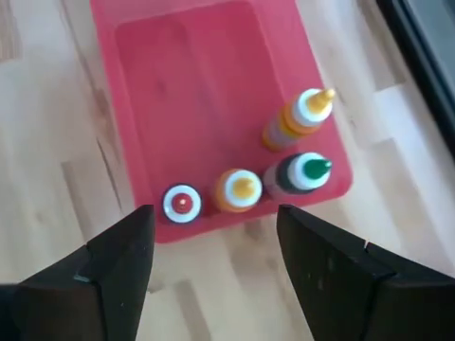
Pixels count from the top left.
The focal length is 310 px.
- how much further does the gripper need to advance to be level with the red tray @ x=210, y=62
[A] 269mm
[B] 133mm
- [A] 269mm
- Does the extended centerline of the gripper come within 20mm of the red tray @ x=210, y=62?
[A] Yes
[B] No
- [B] No
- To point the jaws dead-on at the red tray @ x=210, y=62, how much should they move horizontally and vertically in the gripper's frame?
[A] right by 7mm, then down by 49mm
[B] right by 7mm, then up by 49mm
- [B] right by 7mm, then up by 49mm
